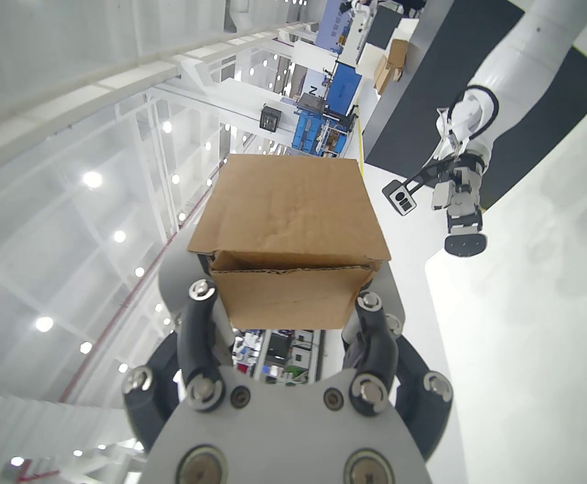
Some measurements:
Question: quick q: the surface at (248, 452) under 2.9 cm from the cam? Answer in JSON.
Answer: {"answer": false}

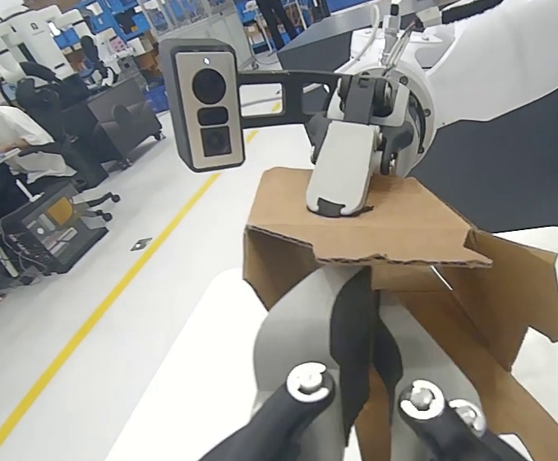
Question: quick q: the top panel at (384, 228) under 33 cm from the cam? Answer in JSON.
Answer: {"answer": true}

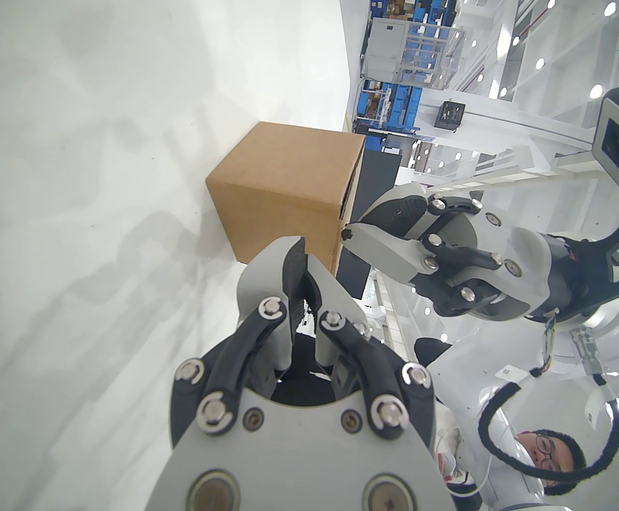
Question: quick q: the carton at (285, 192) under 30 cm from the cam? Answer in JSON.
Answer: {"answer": true}

